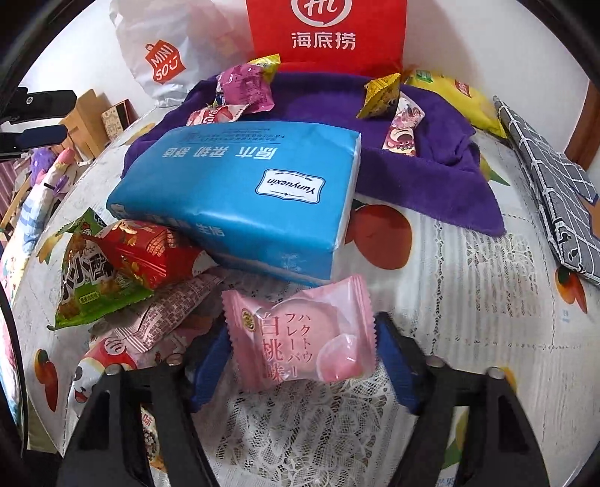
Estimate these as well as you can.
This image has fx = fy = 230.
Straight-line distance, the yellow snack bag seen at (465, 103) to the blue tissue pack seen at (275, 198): 0.350 m.
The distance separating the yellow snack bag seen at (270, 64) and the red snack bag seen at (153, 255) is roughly 0.272 m.
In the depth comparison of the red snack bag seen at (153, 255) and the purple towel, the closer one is the red snack bag.
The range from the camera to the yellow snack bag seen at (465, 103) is 0.226 m.
